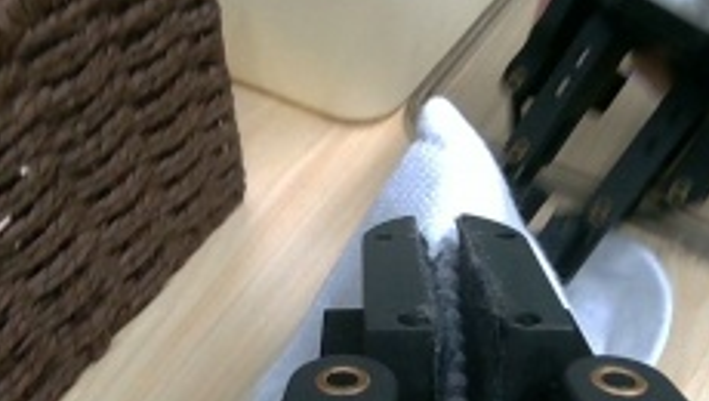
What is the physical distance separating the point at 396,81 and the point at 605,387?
9.30 inches

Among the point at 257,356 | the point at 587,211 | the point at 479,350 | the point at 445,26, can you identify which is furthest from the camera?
the point at 445,26

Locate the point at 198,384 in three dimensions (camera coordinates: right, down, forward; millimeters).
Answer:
(-49, 58, 211)

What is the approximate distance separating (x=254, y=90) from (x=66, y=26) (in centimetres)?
16.0

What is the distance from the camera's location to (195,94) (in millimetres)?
214

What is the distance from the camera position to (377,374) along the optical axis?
0.072 metres

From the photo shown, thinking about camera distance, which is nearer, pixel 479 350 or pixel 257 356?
pixel 479 350

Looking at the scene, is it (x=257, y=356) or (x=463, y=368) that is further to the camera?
(x=257, y=356)

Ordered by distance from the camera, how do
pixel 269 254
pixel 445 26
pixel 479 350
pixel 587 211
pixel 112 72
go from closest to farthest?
1. pixel 479 350
2. pixel 112 72
3. pixel 587 211
4. pixel 269 254
5. pixel 445 26

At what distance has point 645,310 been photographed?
212 millimetres

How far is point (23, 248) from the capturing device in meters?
0.177

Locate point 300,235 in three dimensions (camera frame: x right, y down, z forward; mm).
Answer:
(-20, 14, 253)

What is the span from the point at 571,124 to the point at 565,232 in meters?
0.035

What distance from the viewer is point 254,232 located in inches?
9.99

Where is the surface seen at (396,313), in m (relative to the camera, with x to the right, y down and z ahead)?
(0.005, 0.014, 0.084)

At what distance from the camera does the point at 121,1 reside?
169mm

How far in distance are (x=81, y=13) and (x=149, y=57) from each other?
0.098ft

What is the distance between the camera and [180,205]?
0.229 meters

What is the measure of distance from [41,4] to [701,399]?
8.46 inches

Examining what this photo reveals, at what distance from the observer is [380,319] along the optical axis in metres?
0.082

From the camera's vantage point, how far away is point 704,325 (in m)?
0.225

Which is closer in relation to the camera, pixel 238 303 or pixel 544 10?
pixel 544 10

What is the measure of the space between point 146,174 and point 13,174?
0.161 ft
